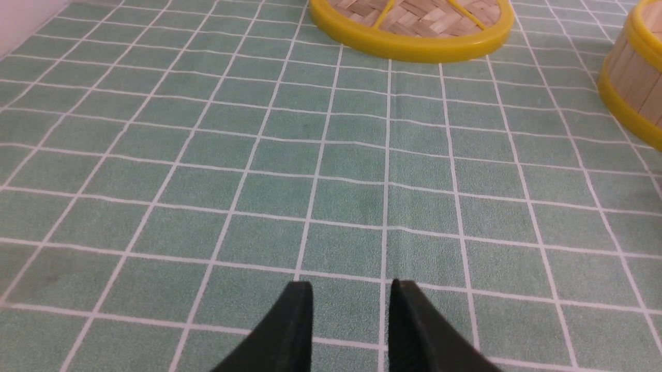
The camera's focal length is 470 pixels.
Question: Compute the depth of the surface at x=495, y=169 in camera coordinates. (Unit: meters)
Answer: 0.338 m

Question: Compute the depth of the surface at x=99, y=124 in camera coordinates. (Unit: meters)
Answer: 0.345 m

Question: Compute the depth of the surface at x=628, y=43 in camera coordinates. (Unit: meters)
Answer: 0.385 m

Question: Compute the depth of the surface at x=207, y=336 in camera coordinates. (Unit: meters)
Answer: 0.231 m

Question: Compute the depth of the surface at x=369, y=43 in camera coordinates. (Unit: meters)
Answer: 0.440 m

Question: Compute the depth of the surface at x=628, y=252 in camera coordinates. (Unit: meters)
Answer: 0.287 m

